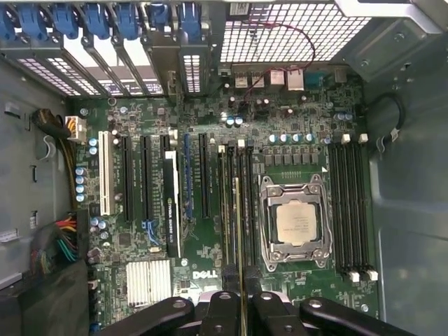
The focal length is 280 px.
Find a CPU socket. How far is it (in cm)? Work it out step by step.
Pixel: (295, 222)
Edges: (292, 184), (297, 260)
Span in the image = √((297 - 292)² + (260 - 184)²) = 76 px
True span ≈ 8.2 cm
Distance = focal length × true span / span in the image = 280 × 8.2 / 76 = 30.2 cm
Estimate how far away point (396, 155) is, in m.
0.273
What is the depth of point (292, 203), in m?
0.298
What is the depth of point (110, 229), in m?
0.289
